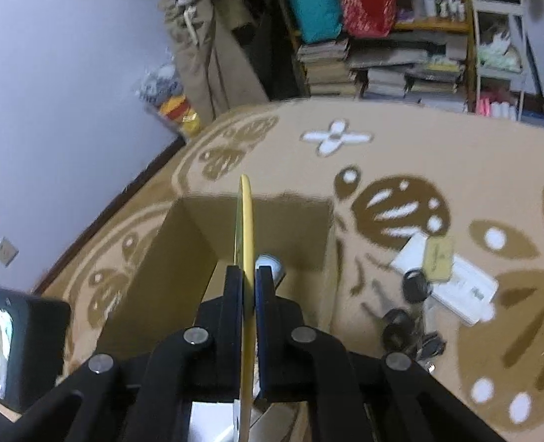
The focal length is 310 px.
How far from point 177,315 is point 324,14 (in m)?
1.008

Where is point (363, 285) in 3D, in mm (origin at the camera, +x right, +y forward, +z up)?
(90, 289, -64)

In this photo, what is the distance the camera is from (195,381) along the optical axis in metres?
0.067

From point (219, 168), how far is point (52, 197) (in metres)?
0.866

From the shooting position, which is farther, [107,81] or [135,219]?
[107,81]

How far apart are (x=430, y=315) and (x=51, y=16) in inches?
53.18

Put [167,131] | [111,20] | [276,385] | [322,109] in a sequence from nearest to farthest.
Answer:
[276,385]
[322,109]
[111,20]
[167,131]

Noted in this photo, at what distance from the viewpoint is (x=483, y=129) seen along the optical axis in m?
0.379

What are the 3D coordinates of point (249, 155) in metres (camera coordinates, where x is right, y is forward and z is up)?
(-0.036, 0.482, 0.104)

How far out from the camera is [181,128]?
4.041 ft

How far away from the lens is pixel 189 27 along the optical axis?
3.002 feet

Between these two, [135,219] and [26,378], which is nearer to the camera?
[26,378]

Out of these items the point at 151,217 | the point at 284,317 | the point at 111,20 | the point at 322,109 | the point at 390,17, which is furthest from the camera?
the point at 111,20

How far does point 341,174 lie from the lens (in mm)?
390

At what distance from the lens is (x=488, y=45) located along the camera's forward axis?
71.5cm

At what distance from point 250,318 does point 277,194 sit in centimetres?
29.1

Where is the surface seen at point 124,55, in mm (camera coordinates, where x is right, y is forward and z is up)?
(-602, 1022, 676)

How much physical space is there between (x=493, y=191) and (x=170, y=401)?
0.390 m

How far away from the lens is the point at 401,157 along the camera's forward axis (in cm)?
38.3

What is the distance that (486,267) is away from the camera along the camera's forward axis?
0.830ft

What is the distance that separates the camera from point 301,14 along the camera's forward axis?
881 millimetres

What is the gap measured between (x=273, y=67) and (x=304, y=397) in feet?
4.270
